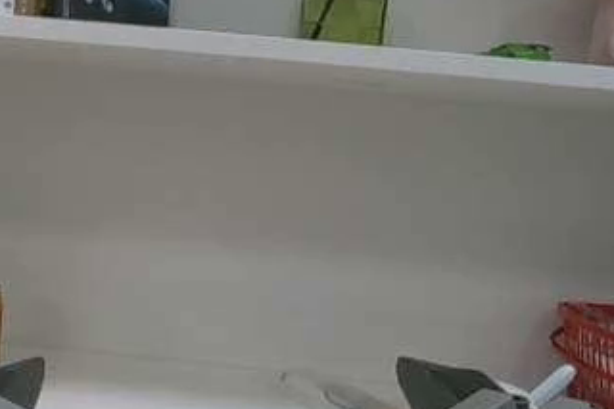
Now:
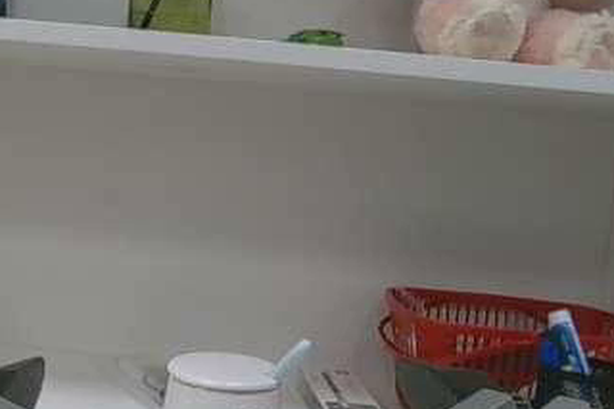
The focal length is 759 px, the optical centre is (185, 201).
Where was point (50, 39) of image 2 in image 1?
[272, 54]
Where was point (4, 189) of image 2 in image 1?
[162, 202]
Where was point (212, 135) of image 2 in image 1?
[376, 147]
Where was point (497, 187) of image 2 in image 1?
out of view
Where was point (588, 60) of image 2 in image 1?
out of view
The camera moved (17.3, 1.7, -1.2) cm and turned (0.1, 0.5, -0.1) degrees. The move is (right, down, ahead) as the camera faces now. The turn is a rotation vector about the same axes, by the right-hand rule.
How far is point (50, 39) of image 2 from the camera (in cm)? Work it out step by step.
Match in image 1: (272, 54)
Lens distortion: small
Without the rotation = (272, 54) rotated by (-0.1, -0.5, 0.1) degrees = (266, 56)
Shift in x = 266 − 50 = 216 px
Pixels from centre = 266 − 185 = 81 px
Depth = (focal length × move right − pixels from centre × move ahead) ÷ shift = (759 × 17.3 − 81 × (-1.2)) ÷ 216 = (13130.7 − (-97.2)) ÷ 216 = 13227.9 ÷ 216 = 61.2 cm
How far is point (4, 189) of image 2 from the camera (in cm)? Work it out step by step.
Match in image 1: (162, 202)
Lens distortion: small
Without the rotation = (162, 202) rotated by (-0.1, -0.5, 0.1) degrees = (155, 203)
Shift in x = 155 − 4 = 151 px
Pixels from centre = 155 − 185 = -30 px
Depth = (focal length × move right − pixels from centre × move ahead) ÷ shift = (759 × 17.3 − (-30) × (-1.2)) ÷ 151 = (13130.7 − 36) ÷ 151 = 13094.7 ÷ 151 = 86.7 cm
